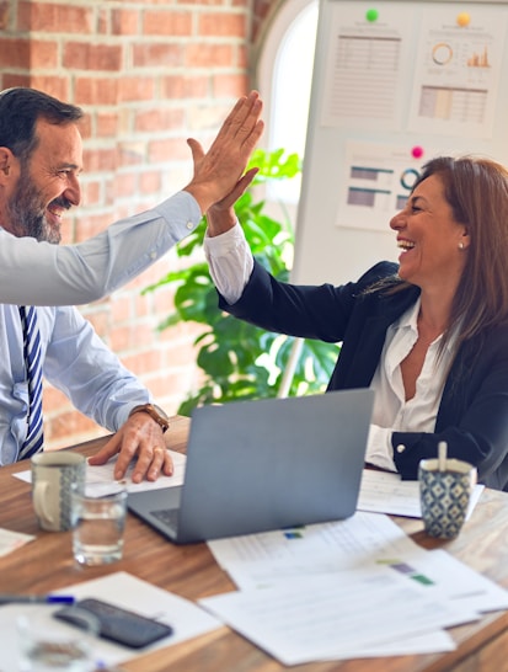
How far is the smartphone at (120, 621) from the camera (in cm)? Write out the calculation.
Opposite edges: (68, 605), (163, 639)
Physical span across the view ≈ 10.9 cm
Span in the image = √((163 - 68)² + (639 - 605)²) = 101 px
Focal length ≈ 1350 px
Depth = focal length × physical span / span in the image = 1350 × 10.9 / 101 = 145.7 cm
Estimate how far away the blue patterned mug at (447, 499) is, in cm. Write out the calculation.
Opposite edges: (447, 458), (447, 539)
Physical span across the view ≈ 10.7 cm
Span in the image = 539 - 458 = 81 px
Depth = focal length × physical span / span in the image = 1350 × 10.7 / 81 = 178.3 cm
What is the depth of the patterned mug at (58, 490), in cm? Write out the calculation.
Opposite edges: (57, 450), (57, 532)
Physical span across the view ≈ 10.3 cm
Span in the image = 532 - 450 = 82 px
Depth = focal length × physical span / span in the image = 1350 × 10.3 / 82 = 169.6 cm
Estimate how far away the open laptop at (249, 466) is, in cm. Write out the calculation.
Opposite edges: (127, 495), (364, 463)
Physical span across the view ≈ 30.5 cm
Span in the image = √((364 - 127)² + (495 - 463)²) = 239 px
Depth = focal length × physical span / span in the image = 1350 × 30.5 / 239 = 172.3 cm
